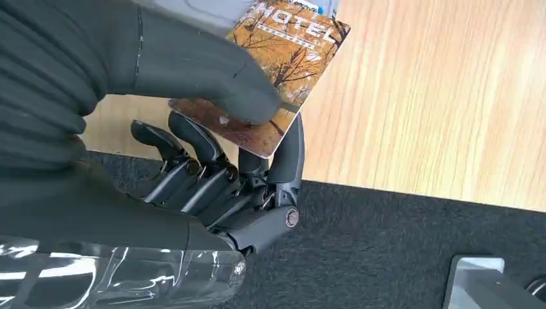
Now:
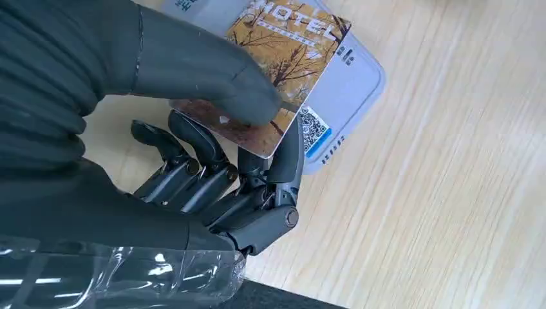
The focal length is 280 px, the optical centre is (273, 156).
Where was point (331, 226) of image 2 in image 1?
[324, 115]
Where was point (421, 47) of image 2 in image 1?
out of view
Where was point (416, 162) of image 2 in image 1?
[395, 38]
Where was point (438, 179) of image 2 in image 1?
[419, 53]
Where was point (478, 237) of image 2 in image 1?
[467, 105]
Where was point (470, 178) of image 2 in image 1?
[450, 47]
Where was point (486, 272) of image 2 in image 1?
[480, 139]
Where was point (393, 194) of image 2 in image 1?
[377, 74]
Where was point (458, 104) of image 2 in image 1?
out of view
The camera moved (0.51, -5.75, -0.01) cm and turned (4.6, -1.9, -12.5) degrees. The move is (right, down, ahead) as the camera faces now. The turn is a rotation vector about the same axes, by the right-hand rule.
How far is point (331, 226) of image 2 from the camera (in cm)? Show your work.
Match in image 1: (324, 115)
Lens distortion: small
Corrected for the turn = (324, 115) rotated by (-4.6, 1.9, 12.5) degrees = (338, 150)
Parallax in y = 150 - 226 = -76 px
Pixels from centre = 150 - 156 = -6 px
Depth = (focal length × move down - pixels from centre × move ahead) / parallax = (280 × (-5.75) - (-6) × (-0.01)) / (-76) = (-1610 - 0.06) / (-76) = -1610.06 / (-76) = 21.2 cm
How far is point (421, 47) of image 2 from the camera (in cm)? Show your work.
Match in image 1: out of view, so can't triangulate
Estimated depth ≈ 21.5 cm
